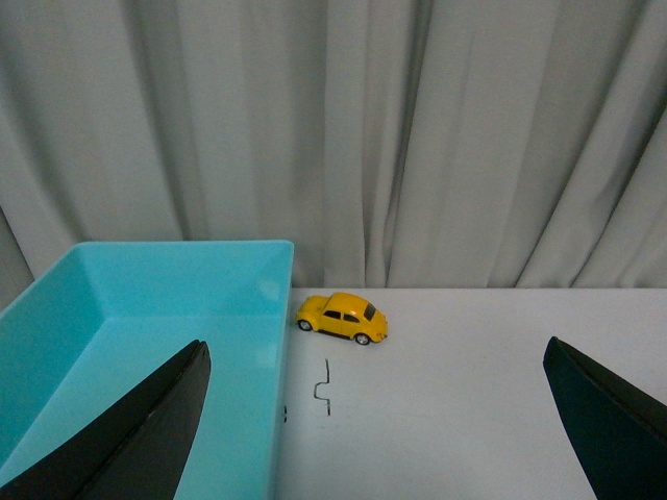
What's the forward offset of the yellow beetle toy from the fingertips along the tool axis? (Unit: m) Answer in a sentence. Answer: The yellow beetle toy is 0.287 m ahead.
